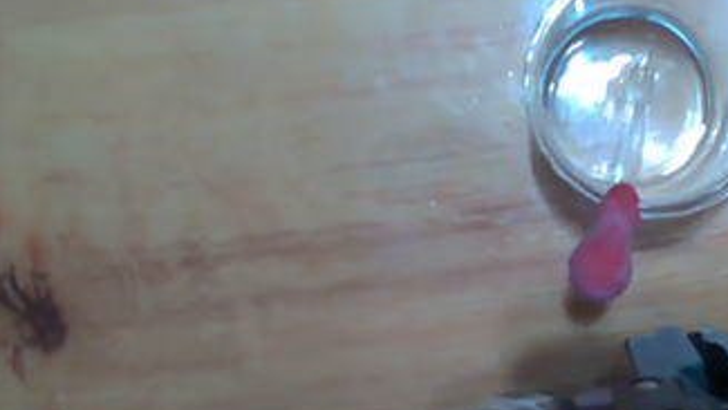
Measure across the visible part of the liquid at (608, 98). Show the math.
True size ≈ 5.7 cm
Opposite edges: (545, 98), (708, 98)
Apparent size = 708 - 545 = 163 px
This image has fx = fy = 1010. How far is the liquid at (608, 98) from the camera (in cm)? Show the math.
Depth = focal length × true size / apparent size = 1010 × 5.7 / 163 = 35.3 cm
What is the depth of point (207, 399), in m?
0.358
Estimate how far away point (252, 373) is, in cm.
35.8
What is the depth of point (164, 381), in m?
0.359
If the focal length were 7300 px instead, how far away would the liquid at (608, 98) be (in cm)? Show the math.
Depth = focal length × true size / apparent size = 7300 × 5.7 / 163 = 255.3 cm
